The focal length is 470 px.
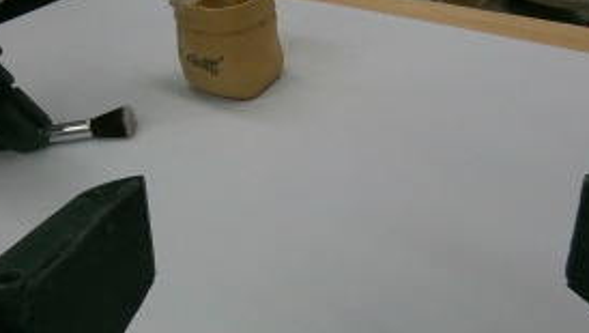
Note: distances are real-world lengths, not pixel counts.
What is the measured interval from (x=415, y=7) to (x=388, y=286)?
0.393 meters

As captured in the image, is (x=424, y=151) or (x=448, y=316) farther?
(x=424, y=151)

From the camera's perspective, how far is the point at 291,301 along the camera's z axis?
0.230m

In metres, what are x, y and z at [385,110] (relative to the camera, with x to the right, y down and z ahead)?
(0.068, -0.042, 0.344)

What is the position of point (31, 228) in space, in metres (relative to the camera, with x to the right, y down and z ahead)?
(-0.158, 0.038, 0.289)

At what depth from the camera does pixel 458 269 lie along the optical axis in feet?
0.761

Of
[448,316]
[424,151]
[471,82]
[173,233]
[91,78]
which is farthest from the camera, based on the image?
[91,78]

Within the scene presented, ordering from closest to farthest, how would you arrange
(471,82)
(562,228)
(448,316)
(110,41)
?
(448,316)
(562,228)
(471,82)
(110,41)

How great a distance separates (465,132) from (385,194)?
8.2cm

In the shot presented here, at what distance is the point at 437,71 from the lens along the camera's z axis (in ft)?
1.240

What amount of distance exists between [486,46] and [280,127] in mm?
204

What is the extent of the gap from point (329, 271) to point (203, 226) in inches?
3.22

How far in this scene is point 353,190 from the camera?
0.285 meters

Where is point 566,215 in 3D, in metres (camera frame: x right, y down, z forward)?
(0.150, 0.027, 0.249)

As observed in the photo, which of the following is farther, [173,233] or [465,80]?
[465,80]

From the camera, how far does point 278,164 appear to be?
12.24 inches

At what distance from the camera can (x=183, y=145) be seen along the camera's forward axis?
0.340 m

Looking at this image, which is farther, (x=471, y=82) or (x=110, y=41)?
(x=110, y=41)

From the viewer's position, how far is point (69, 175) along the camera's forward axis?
0.329 metres

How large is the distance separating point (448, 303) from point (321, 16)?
35.2cm

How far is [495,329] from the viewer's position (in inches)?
8.09

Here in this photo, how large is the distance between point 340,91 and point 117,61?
22.9 centimetres

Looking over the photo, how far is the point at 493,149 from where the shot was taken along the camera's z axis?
0.978 feet
